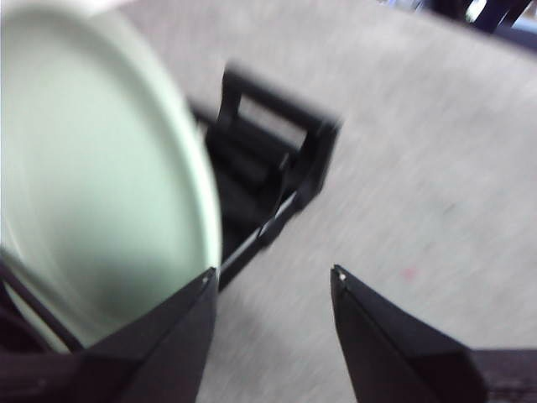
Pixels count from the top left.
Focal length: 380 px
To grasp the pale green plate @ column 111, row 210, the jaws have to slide left.
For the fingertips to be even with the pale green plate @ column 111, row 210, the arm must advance 7 cm.
